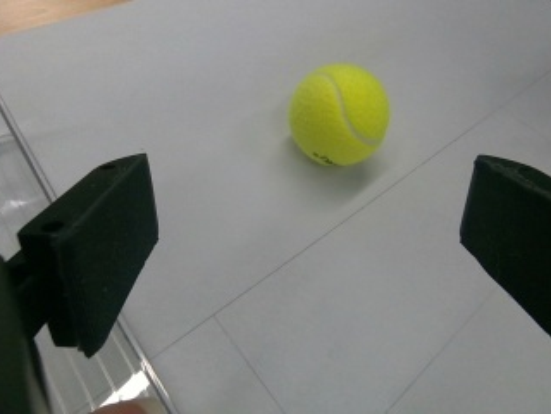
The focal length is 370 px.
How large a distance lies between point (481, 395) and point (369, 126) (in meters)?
0.157

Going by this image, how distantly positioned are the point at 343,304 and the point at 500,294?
0.100m

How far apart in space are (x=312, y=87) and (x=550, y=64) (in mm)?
314

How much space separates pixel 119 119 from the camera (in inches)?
10.20

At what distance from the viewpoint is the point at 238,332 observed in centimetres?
18.9

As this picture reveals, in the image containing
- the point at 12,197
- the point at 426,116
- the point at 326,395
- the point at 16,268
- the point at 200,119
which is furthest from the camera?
the point at 426,116

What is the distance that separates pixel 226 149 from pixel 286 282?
10.3 cm

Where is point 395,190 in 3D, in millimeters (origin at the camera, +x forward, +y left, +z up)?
(256, -83, 11)

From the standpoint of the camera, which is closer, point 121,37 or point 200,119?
point 200,119

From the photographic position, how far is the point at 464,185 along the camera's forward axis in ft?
0.878

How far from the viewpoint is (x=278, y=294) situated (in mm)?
203

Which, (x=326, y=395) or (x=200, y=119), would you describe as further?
(x=200, y=119)

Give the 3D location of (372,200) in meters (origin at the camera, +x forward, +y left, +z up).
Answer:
(0.248, -0.065, 0.004)

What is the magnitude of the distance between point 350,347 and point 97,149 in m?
0.195

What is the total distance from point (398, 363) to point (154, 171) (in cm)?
18.1

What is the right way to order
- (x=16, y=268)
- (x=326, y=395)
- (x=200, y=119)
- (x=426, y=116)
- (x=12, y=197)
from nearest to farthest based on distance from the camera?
(x=16, y=268) → (x=326, y=395) → (x=12, y=197) → (x=200, y=119) → (x=426, y=116)

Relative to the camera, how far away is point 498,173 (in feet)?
0.275

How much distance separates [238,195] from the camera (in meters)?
0.236

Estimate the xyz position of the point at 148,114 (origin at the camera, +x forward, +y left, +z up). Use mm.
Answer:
(265, 89, 65)

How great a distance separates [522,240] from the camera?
0.255ft

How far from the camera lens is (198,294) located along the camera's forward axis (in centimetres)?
19.7

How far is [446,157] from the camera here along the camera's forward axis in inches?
11.07
